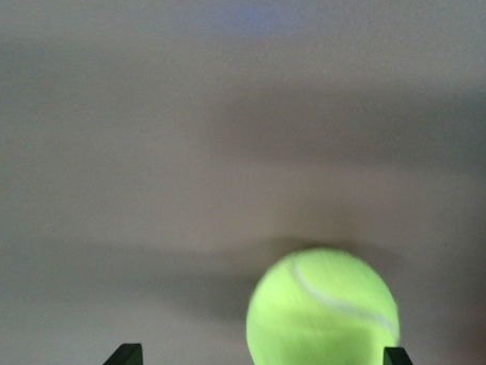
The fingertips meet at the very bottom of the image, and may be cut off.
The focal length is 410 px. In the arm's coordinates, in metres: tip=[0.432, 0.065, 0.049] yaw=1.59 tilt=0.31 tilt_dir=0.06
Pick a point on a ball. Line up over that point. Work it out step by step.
Ball: pixel (322, 329)
Spot straight below the gripper: (266, 343)
Error right in the image ~ 0.023 m
Error up in the image ~ 0.009 m
Image right, in the arm's axes = (cos(yaw), sin(yaw)) = (cos(1.59), sin(1.59)) = (-0.019, 1.000)
Image up, in the arm's axes = (-sin(yaw), cos(yaw)) = (-1.000, -0.019)
Move = error right * image right + error up * image up = 0.023 * (-0.019, 1.000) + 0.009 * (-1.000, -0.019) = (-0.009, 0.023) m
New position = tip + move = (0.432, 0.065) + (-0.009, 0.023) = (0.423, 0.088) m
Length of the move = sqrt((-0.009)**2 + 0.023**2) = 0.025 m
Lined up before the move (within 0.02 m)? 0.025 >= 0.02, so no
